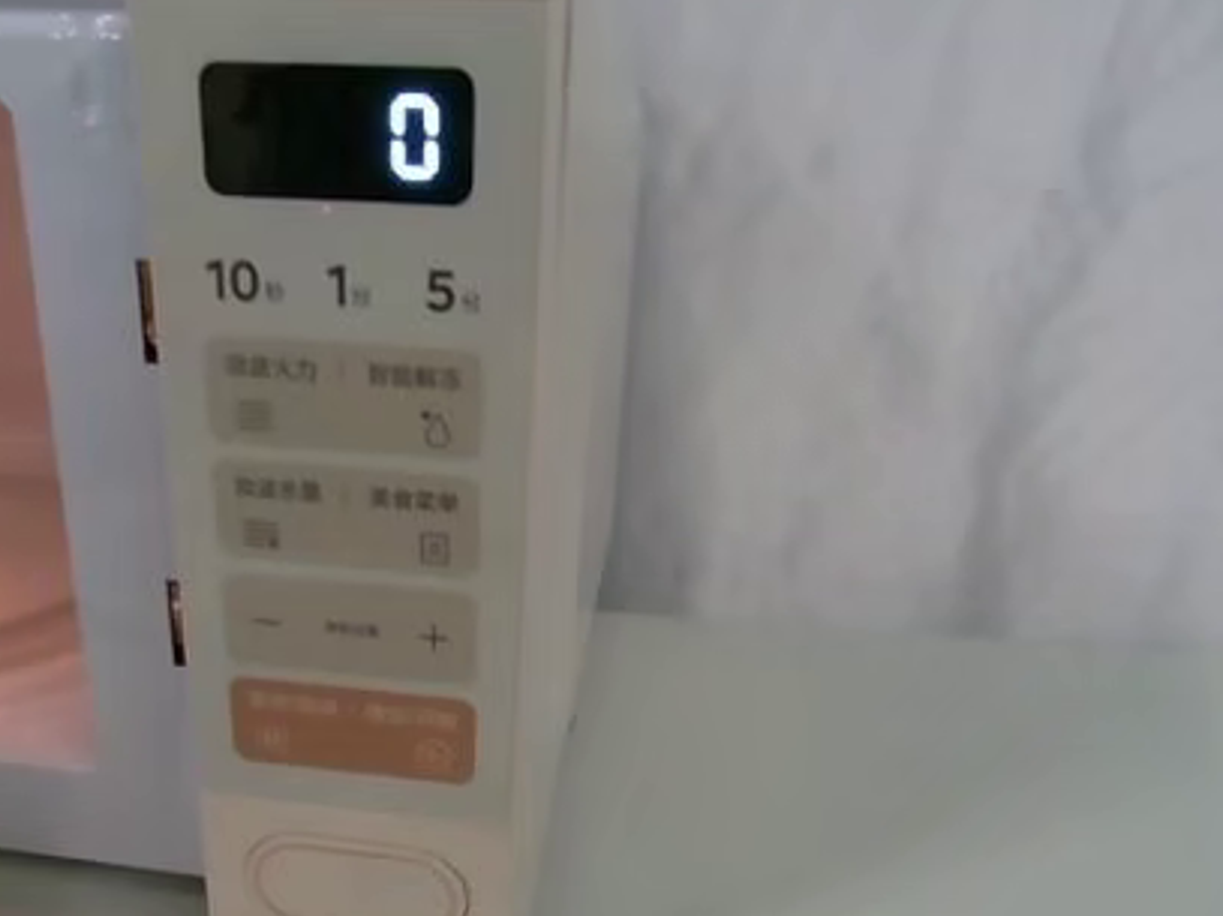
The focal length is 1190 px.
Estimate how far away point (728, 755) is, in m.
0.440
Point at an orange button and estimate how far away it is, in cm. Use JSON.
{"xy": [353, 731], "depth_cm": 27.7}
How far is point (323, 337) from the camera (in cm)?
23.8
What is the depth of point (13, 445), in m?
0.558
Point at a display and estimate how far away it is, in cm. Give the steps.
Location: (335, 133)
Edge pixels: (204, 129), (474, 137)
Apparent size = √((474 − 204)² + (137 − 129)²) = 270 px
Real size ≈ 5.2 cm
Depth = focal length × real size / apparent size = 1190 × 5.2 / 270 = 22.9 cm
